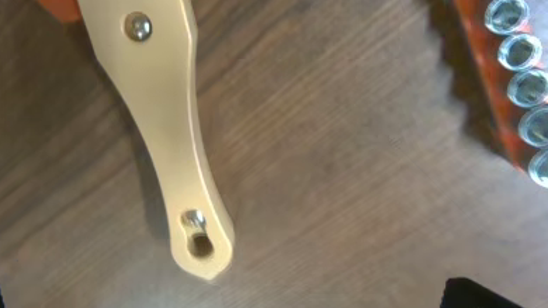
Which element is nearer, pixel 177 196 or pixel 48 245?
pixel 177 196

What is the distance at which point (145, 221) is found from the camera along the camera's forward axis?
7.68 inches

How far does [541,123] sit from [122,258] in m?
0.17

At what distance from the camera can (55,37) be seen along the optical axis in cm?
15.9

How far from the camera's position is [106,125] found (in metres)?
0.17

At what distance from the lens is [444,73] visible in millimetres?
172

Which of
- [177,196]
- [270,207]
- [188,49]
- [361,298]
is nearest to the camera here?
[188,49]

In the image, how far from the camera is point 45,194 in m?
0.19

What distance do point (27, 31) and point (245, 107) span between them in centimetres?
8.7

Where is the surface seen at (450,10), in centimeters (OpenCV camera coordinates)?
(5.9, -4.9, 16.0)

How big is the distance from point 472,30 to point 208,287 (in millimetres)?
150

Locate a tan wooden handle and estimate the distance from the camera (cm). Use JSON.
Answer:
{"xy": [159, 89], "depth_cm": 15.3}

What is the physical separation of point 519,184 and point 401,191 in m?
0.04

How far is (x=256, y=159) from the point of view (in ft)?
0.60

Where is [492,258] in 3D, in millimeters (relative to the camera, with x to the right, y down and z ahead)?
(91, 44, 208)

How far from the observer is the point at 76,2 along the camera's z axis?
0.14m

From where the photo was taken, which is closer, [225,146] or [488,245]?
[225,146]

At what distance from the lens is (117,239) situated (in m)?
0.20
